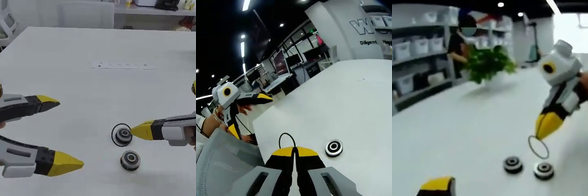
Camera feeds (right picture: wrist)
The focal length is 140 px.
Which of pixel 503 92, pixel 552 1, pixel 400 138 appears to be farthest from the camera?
pixel 552 1

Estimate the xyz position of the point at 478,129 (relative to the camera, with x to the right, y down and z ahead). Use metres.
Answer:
(-0.041, 0.110, 0.492)

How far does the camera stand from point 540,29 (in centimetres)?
482.1

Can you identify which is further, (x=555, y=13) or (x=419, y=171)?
(x=555, y=13)

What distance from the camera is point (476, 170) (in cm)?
30.2

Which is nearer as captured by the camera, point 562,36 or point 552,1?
point 552,1

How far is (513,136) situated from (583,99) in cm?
23.4

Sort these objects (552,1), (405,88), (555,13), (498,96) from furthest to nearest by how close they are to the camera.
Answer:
(555,13), (552,1), (405,88), (498,96)

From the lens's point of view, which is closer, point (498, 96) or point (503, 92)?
point (498, 96)

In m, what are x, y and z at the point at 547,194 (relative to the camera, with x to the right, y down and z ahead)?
(0.097, 0.177, 0.199)

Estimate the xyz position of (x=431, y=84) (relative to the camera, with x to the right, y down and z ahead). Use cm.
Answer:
(-106.6, -26.2, 242.7)

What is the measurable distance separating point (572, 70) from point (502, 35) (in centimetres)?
450.0

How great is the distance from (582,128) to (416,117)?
815 mm

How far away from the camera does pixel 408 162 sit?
1.199 ft

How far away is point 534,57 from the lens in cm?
209.8

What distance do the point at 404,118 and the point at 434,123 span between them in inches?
13.33

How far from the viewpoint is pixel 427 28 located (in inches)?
85.16

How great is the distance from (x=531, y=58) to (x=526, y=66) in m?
0.214

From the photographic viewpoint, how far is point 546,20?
4600 mm

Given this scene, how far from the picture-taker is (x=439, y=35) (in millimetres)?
2693

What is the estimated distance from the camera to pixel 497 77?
95.6 centimetres

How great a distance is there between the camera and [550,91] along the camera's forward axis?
0.285 m

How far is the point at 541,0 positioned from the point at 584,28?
184.2 centimetres
